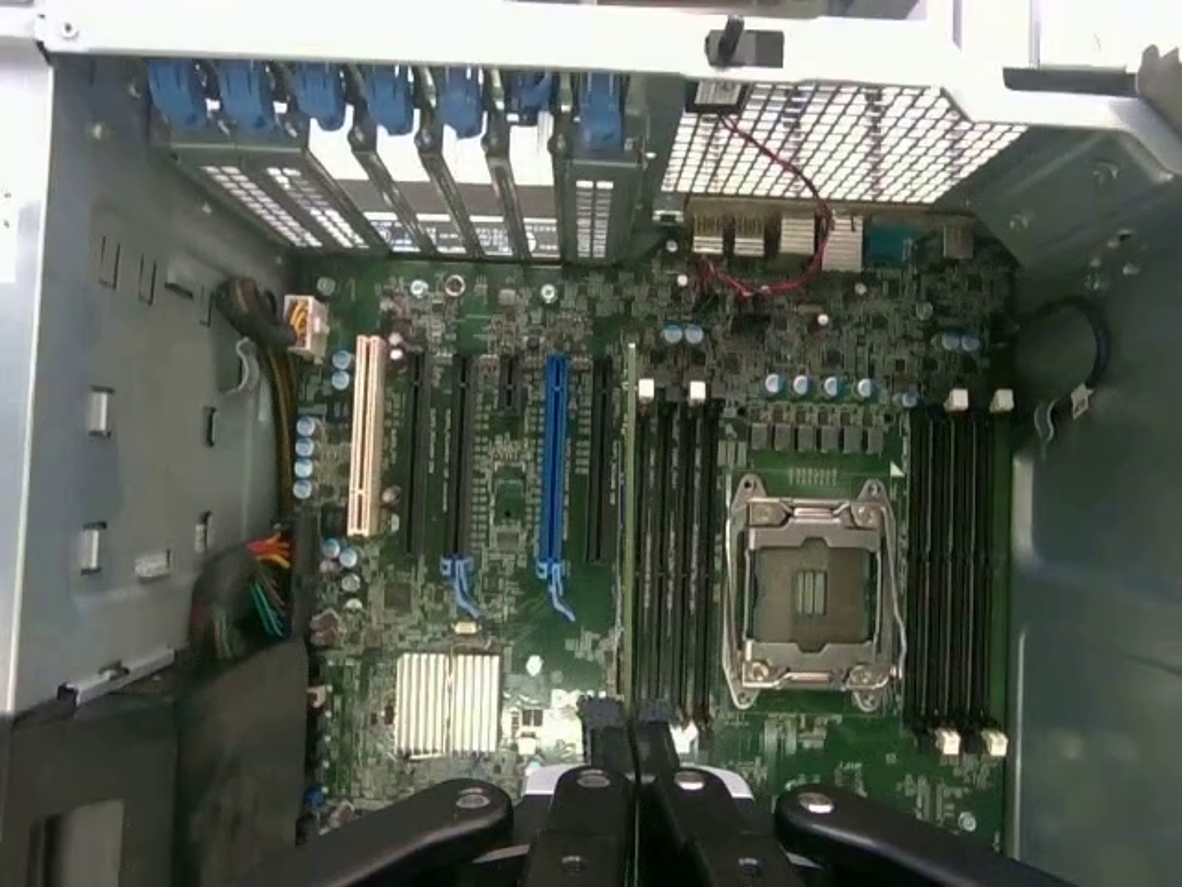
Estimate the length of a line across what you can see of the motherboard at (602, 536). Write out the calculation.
Real size ≈ 30.4 cm
Edge pixels: (322, 533), (1006, 541)
Apparent size = √((1006 - 322)² + (541 - 533)²) = 684 px
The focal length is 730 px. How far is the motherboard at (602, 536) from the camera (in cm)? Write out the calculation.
Distance from the camera = focal length · real size / apparent size = 730 · 30.4 / 684 = 32.4 cm
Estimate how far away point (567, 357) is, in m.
0.325
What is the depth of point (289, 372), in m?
0.316
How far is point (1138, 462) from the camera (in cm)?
25.6
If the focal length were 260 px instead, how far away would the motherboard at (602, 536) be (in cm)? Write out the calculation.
Distance from the camera = focal length · real size / apparent size = 260 · 30.4 / 684 = 11.6 cm
